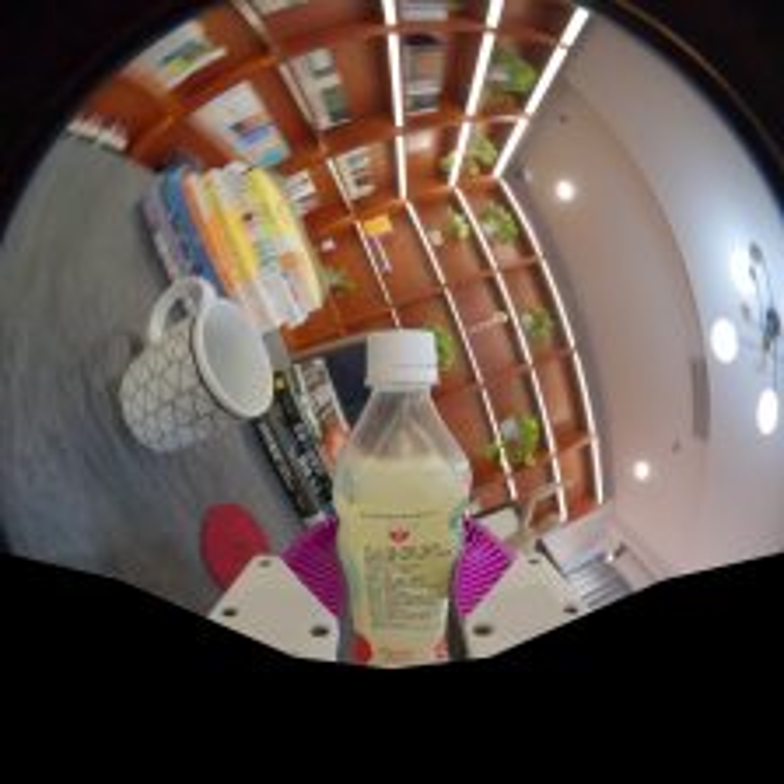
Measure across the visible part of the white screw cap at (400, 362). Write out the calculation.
Actual size ≈ 2.1 cm
Opposite edges: (400, 330), (400, 390)
Apparent size = 390 - 330 = 60 px
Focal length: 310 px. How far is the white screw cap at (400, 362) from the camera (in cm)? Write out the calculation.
Distance from the camera = focal length × actual size / apparent size = 310 × 2.1 / 60 = 10.8 cm
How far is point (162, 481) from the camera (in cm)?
16.2
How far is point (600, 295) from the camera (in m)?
1.867
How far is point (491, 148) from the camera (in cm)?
161.0
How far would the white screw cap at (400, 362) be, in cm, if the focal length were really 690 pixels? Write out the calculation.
Distance from the camera = focal length × actual size / apparent size = 690 × 2.1 / 60 = 24.1 cm
